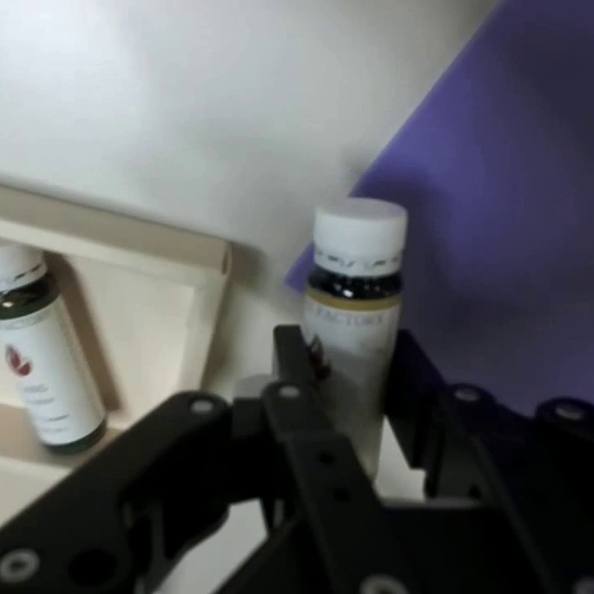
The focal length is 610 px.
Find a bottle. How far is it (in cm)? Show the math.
Pixel: (22, 302)
Endpoints: (5, 353), (72, 326)
Span in pixels = √((72 − 5)² + (353 − 326)²) = 72 px
Actual span ≈ 2.2 cm
Distance from the camera = focal length × actual span ÷ span in pixels = 610 × 2.2 ÷ 72 = 18.6 cm
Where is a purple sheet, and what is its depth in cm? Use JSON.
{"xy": [568, 166], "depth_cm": 18.2}
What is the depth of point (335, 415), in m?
0.159
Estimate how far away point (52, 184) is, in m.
0.190
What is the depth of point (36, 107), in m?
0.179
